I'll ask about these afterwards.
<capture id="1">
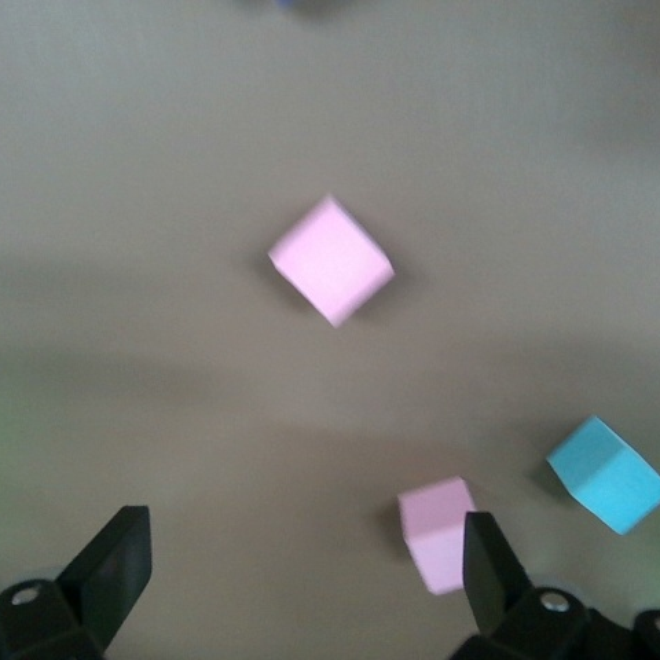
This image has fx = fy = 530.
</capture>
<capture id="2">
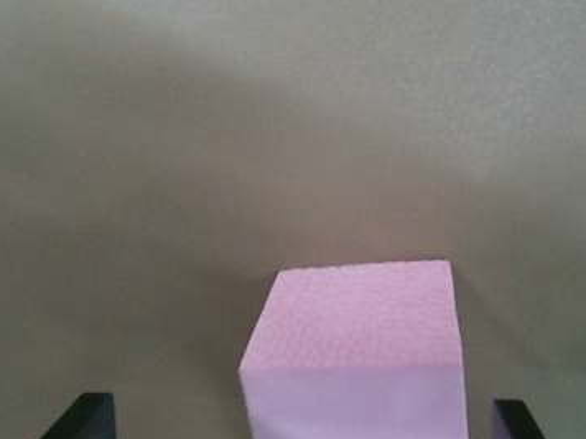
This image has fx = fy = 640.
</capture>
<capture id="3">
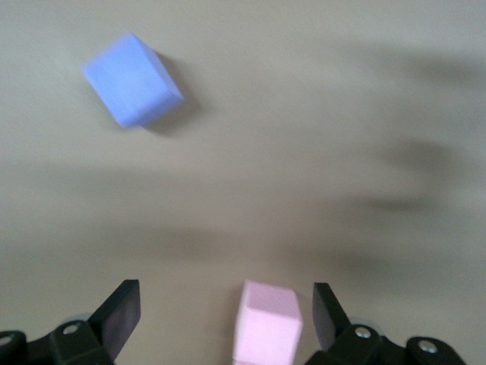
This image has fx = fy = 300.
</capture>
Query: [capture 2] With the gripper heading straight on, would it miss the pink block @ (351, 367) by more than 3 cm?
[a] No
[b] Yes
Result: [a] No
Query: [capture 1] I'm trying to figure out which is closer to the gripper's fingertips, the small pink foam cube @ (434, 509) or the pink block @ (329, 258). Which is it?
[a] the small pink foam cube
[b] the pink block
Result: [b] the pink block
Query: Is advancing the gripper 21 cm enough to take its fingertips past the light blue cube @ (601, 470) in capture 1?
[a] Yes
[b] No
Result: [b] No
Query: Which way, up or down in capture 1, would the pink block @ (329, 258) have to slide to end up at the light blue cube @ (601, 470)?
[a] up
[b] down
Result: [b] down
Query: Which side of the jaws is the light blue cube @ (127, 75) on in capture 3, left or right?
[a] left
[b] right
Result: [a] left
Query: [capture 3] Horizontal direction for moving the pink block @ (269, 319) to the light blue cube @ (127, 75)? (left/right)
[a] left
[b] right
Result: [a] left
